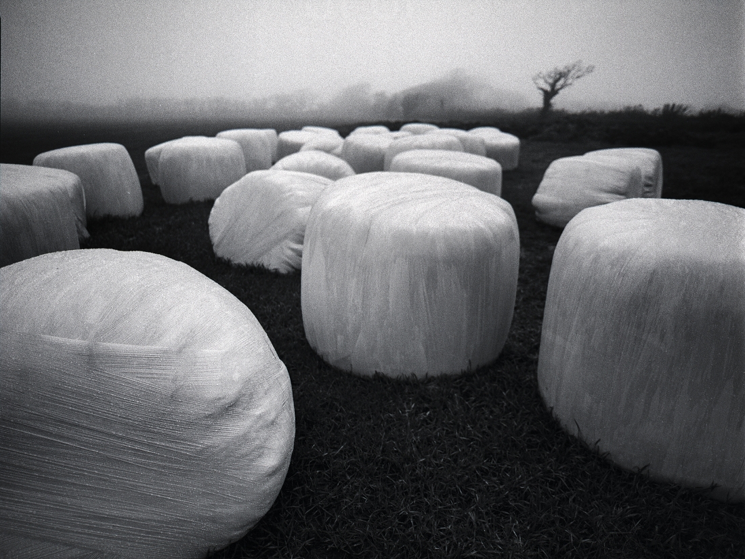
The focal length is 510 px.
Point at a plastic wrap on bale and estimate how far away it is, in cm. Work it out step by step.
Location: (409, 274)
Edges: (302, 278), (516, 270)
Size in pixels = √((516 − 302)² + (278 − 270)²) = 214 px
True size ≈ 128.0 cm
Distance from the camera = focal length × true size / size in pixels = 510 × 128.0 / 214 = 305.0 cm
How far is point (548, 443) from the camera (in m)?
2.810
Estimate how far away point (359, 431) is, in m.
2.879
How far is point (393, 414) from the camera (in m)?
2.961
